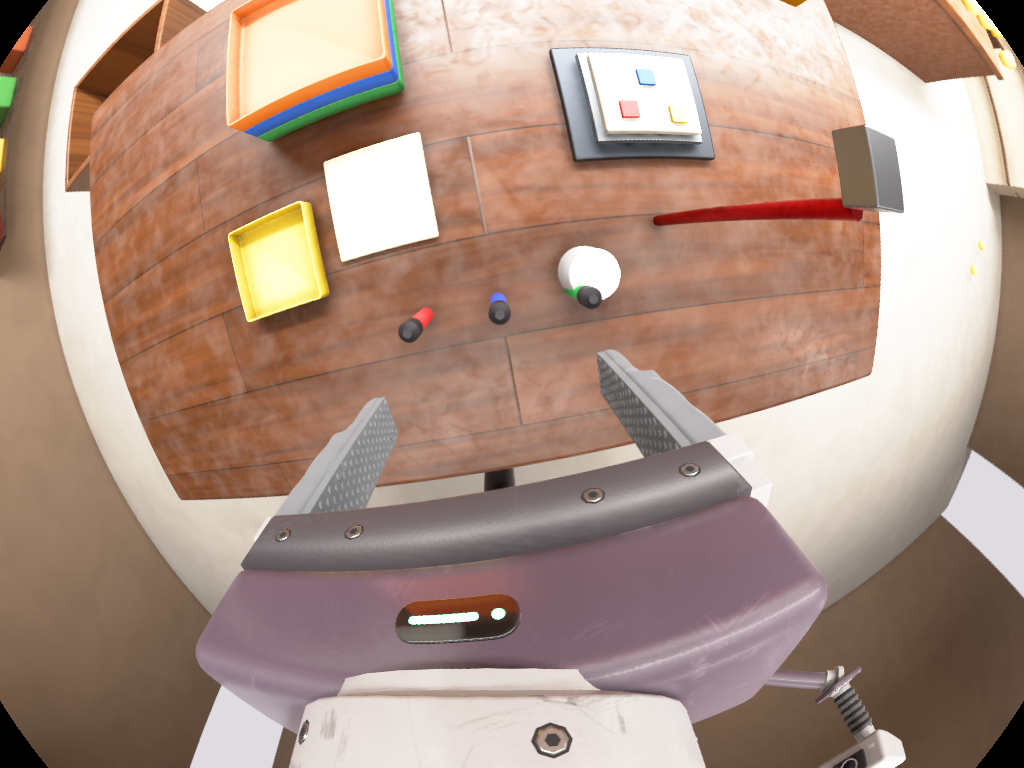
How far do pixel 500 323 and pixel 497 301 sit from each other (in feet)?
0.08

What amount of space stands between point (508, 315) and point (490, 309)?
0.065 ft

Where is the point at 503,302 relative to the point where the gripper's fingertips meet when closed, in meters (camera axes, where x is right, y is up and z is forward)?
(0.001, 0.093, 0.194)

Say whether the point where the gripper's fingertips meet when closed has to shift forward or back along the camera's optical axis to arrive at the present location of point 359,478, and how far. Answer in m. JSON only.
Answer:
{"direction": "back", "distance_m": 0.052}

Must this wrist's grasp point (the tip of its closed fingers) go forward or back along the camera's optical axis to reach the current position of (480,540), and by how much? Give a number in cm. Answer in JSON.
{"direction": "back", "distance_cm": 12.4}

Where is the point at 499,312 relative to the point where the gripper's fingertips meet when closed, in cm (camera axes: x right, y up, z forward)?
(-0.3, 8.0, 18.3)

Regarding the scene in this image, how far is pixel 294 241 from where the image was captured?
422 millimetres

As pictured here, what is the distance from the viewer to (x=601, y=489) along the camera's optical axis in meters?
0.07

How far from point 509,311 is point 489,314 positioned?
0.02 metres

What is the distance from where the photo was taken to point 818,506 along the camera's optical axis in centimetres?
189.8

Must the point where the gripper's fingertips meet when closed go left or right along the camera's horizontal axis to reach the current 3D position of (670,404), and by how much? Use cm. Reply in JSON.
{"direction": "right", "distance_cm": 6.2}

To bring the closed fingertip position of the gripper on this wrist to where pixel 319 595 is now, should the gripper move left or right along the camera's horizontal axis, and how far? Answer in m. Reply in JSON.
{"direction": "left", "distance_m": 0.025}

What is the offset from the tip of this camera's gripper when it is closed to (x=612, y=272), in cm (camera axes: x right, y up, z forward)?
(13.0, 14.0, 22.4)

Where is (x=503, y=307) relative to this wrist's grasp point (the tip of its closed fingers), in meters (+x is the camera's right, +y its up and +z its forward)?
(0.001, 0.085, 0.186)

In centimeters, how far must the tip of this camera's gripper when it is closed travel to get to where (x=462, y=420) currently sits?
36.0

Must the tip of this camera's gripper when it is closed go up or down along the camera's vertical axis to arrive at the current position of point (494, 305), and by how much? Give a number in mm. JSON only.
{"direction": "up", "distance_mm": 88}

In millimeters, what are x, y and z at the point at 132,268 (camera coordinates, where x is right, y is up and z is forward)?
(-731, 222, 396)

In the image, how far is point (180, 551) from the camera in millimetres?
1788

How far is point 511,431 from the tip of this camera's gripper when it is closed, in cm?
36.8

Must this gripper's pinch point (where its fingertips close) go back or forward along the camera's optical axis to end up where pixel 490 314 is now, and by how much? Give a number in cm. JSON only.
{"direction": "forward", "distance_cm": 18.9}
